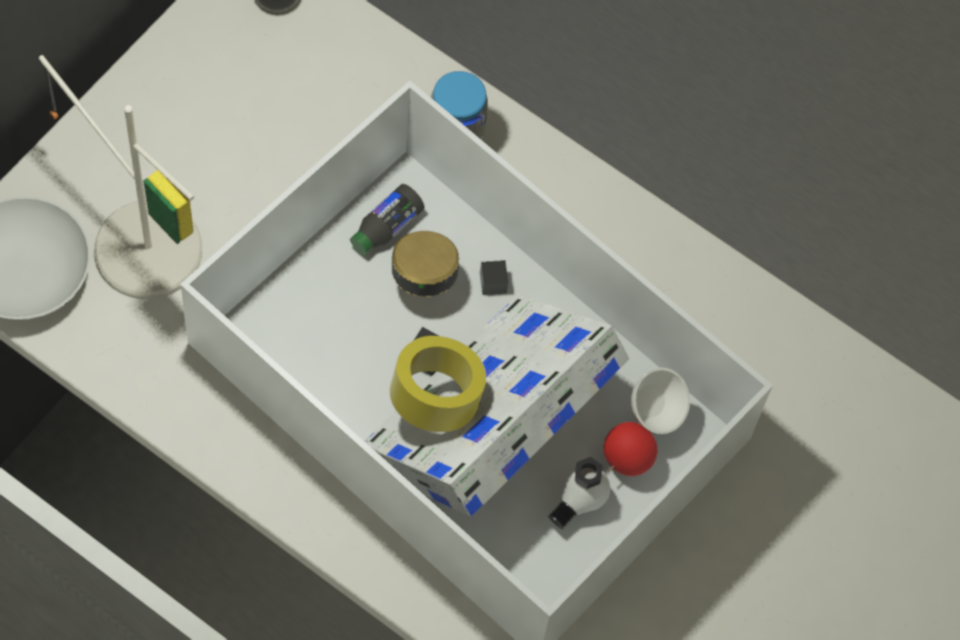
Estimate depth: the box @ column 514, row 405. (in feet) 9.3
What depth would a depth sensor at the camera report for the block @ column 494, row 277 in feet? 10.0
For this image, determine the depth of the nut @ column 592, row 465. (in feet) 9.5
Work out how far the bottle @ column 387, row 219 is from the camera's viewpoint. (in feet) 10.0
Between the block @ column 494, row 277 and the bottle @ column 387, row 219, how far is it in feet? 0.5
How much distance separates the camera from the point at column 33, row 157 in feet? 10.2
